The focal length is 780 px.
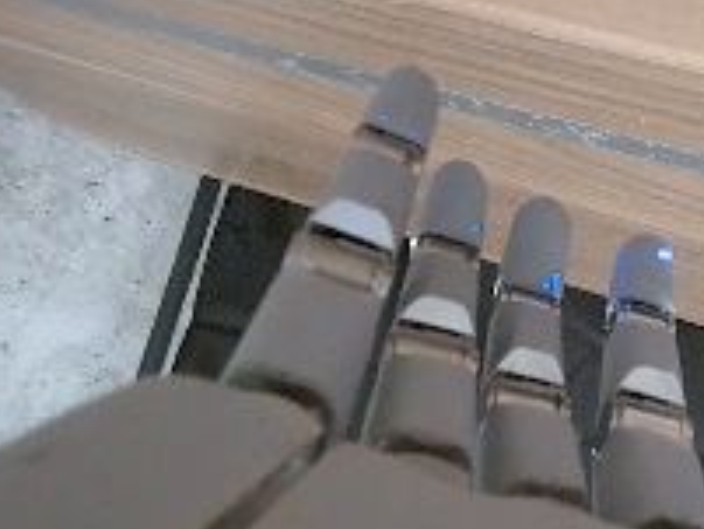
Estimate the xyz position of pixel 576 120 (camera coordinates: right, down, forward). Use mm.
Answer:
(105, -65, 365)

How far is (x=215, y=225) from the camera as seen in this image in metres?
0.827

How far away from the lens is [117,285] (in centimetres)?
93.0

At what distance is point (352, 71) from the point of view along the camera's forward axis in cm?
43.9

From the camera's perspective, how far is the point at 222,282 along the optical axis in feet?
2.634

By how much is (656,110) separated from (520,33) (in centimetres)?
6.5

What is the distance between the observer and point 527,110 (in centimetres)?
38.0

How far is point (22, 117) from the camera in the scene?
81.5cm

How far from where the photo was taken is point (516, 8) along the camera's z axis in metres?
0.311

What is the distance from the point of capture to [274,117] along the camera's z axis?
0.553 meters

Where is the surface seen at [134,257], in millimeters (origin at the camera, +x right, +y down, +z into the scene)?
(-205, -3, 938)

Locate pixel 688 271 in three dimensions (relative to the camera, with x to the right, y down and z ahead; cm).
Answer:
(21.3, 0.2, 47.0)

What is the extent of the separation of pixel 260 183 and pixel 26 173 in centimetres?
22.1

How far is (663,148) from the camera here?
0.348 m

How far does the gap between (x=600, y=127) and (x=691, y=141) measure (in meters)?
0.046
